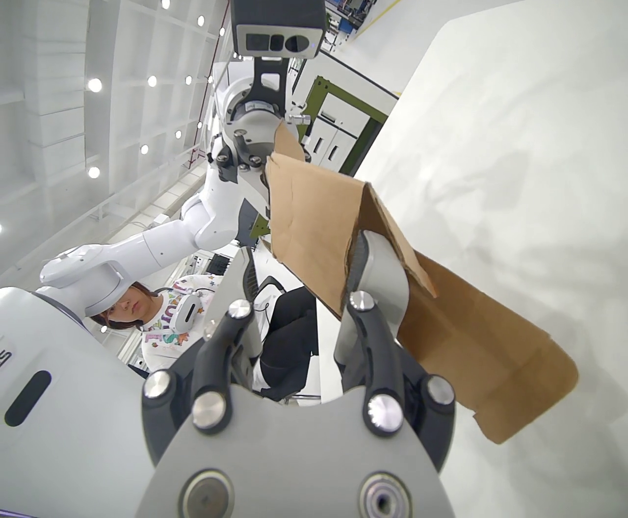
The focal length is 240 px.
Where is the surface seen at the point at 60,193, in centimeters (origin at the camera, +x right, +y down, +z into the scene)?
(-405.9, -82.6, 348.3)

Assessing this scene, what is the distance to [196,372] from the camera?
0.212ft

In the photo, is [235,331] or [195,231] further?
[195,231]

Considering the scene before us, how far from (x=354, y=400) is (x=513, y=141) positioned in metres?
0.275

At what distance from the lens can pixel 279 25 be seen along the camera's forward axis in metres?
0.148

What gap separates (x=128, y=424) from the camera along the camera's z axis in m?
0.327

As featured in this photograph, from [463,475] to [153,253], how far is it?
566 mm

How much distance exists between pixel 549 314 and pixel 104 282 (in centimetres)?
65.8

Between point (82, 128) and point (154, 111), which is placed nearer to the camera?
point (82, 128)

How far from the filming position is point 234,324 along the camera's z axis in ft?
0.253

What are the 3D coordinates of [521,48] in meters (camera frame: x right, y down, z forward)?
(0.228, -0.210, 0.220)

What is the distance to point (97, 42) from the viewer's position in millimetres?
2993

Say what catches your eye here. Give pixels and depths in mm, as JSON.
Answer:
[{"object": "top panel", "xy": [315, 216], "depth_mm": 130}]

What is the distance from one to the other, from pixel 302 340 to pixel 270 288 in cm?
52.0

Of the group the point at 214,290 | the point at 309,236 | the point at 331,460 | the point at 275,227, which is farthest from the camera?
the point at 214,290

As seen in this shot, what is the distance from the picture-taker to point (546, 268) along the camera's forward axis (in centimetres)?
15.7

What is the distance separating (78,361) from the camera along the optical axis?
31.2cm

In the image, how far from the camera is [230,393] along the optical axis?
2.36 inches
